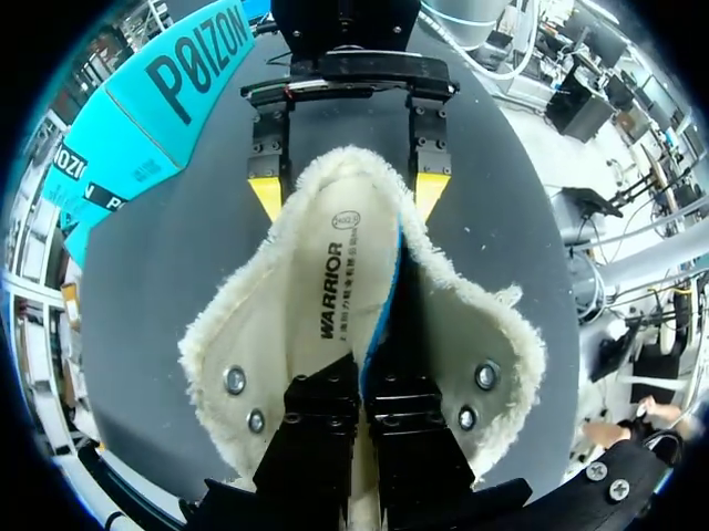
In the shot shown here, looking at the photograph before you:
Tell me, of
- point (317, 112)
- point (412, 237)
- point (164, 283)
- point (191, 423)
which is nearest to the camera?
point (412, 237)

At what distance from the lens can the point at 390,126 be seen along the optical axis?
18.2 cm

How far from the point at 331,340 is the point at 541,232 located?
0.188 metres

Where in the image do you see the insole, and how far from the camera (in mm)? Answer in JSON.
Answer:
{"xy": [327, 292], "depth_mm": 109}

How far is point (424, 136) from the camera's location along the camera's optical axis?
0.113 metres

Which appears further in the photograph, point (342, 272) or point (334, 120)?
point (334, 120)

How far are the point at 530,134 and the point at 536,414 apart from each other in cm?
174.7

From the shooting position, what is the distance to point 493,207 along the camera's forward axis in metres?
0.162

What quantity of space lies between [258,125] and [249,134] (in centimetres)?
10.9

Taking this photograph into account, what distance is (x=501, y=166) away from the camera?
0.171m

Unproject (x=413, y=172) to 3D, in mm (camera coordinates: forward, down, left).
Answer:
(121, -56, -30)

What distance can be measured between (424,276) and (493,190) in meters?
0.131

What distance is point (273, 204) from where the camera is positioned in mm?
122

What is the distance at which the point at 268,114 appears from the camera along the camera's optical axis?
10.9 cm

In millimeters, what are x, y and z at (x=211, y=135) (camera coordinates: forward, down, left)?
(197, -160, 176)

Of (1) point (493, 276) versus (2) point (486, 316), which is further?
(1) point (493, 276)

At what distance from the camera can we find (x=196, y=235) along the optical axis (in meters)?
0.167

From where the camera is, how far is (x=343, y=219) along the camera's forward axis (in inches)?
4.72
